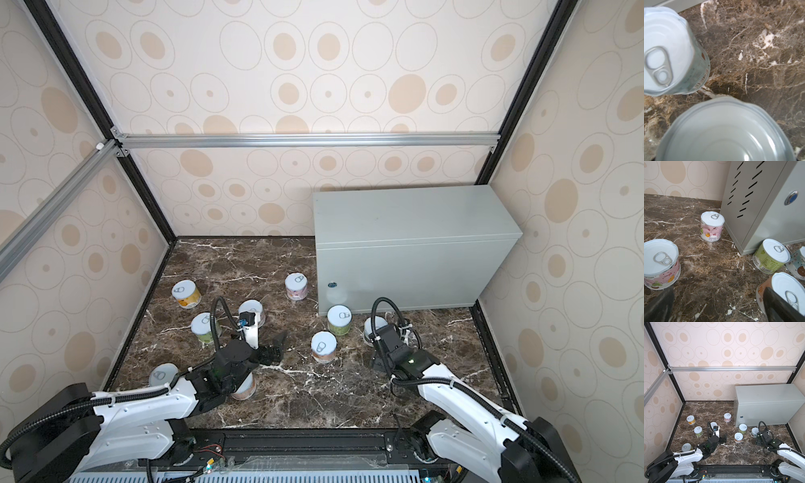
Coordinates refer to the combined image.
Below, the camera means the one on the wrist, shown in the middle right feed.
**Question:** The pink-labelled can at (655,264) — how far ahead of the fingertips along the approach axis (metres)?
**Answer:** I'd say 0.061m.

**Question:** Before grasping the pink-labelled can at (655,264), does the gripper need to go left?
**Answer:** Yes

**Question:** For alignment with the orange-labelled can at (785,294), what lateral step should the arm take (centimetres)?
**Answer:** Something like 12.6cm to the right.

